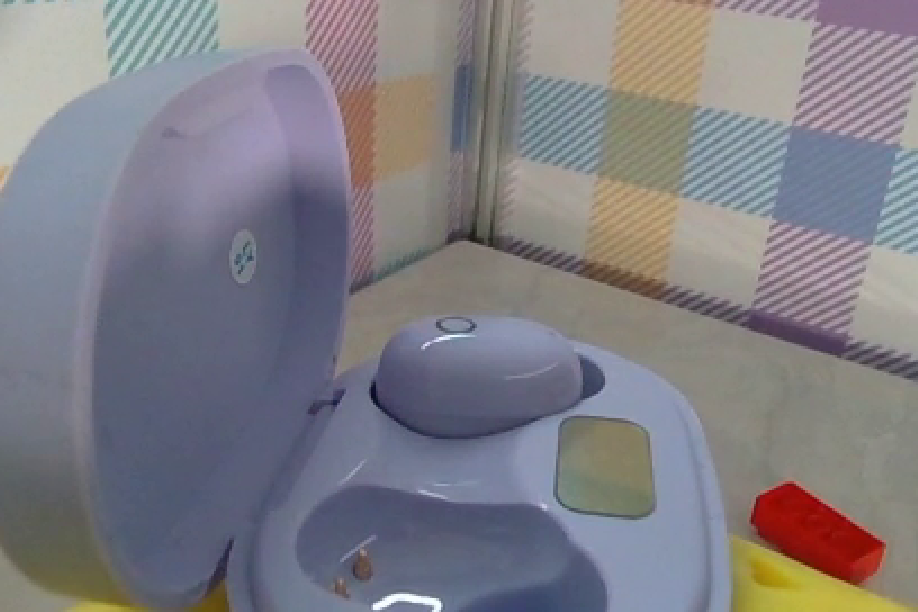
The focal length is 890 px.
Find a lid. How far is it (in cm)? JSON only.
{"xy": [158, 300], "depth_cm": 7.2}
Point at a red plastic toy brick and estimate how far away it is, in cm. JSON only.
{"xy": [793, 520], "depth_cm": 48.9}
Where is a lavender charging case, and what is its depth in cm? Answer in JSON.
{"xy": [172, 446], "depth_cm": 7.3}
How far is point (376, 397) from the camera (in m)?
0.09
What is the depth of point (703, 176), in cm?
82.5
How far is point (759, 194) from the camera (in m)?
0.80
